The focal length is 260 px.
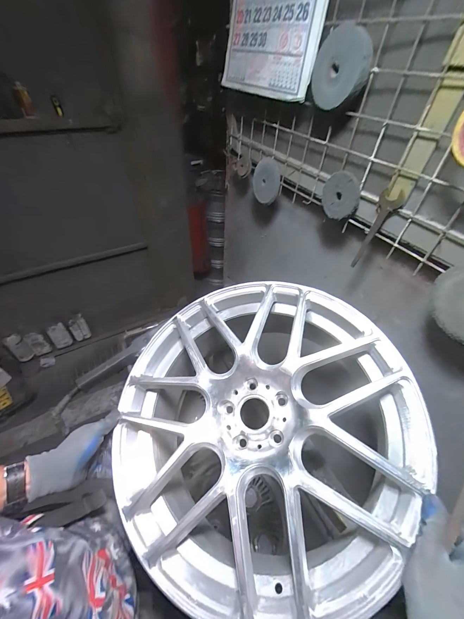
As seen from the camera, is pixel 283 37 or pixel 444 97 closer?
pixel 444 97

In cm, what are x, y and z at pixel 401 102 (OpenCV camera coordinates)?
(26.1, -31.8, 39.3)

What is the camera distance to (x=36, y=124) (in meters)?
0.92

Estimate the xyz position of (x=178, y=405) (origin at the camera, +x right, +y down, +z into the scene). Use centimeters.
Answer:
(-13.6, 24.4, 64.8)

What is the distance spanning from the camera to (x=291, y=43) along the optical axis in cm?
45.6

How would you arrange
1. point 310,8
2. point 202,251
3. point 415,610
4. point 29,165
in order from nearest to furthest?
point 415,610
point 310,8
point 29,165
point 202,251

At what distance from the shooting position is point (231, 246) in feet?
3.35

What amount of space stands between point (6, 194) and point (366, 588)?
1.69 m

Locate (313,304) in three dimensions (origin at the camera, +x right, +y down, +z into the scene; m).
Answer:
(0.164, -0.010, 0.514)

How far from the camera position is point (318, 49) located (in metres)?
0.43

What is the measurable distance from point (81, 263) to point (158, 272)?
0.62m

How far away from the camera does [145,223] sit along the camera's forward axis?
156.5 centimetres

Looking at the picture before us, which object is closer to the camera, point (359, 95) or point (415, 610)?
point (415, 610)

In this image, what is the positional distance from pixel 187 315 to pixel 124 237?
129.3 cm

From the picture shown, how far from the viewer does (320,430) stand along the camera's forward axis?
0.41 meters

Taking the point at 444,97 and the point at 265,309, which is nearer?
the point at 444,97

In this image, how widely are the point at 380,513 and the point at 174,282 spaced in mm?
1798

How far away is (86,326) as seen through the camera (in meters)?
1.46

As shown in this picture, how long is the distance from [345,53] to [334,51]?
1.02 inches

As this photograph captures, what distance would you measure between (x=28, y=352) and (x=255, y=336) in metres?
1.36

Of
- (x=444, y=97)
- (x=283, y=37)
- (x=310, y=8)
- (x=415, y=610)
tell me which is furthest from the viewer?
(x=283, y=37)

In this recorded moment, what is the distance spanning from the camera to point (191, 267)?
73.89 inches

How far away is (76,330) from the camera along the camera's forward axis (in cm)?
141.3
